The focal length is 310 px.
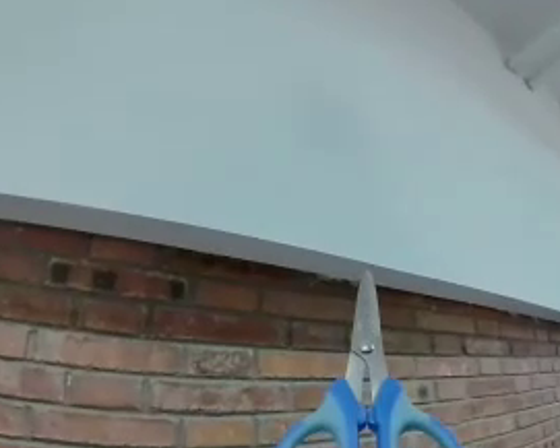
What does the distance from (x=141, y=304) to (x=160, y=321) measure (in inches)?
1.63

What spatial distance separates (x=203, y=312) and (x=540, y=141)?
1597 millimetres

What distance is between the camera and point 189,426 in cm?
43.6

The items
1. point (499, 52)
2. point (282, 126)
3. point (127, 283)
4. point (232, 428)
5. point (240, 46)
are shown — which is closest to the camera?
point (232, 428)

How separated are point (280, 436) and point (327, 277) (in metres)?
0.327

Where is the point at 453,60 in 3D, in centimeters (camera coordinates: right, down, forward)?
(62.1, -67.0, 108.1)

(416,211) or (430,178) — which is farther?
(430,178)

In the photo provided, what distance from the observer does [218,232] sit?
460 millimetres

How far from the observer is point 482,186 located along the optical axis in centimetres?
77.0

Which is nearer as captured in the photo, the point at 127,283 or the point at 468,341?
the point at 127,283

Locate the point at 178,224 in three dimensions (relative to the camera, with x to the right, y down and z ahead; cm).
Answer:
(-13.9, -0.3, 44.5)

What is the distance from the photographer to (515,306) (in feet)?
2.258

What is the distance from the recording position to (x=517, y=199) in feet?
2.756

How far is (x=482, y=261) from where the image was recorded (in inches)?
25.08

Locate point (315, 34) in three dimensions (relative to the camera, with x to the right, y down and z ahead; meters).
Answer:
(0.067, -0.477, 0.765)

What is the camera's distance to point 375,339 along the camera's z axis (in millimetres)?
122

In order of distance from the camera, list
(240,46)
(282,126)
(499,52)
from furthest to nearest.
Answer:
1. (499,52)
2. (240,46)
3. (282,126)

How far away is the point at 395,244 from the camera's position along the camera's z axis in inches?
21.82

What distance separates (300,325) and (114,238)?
0.367m

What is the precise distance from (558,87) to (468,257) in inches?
86.23

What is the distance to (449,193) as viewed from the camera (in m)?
0.691

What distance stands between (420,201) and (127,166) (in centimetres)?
54.1
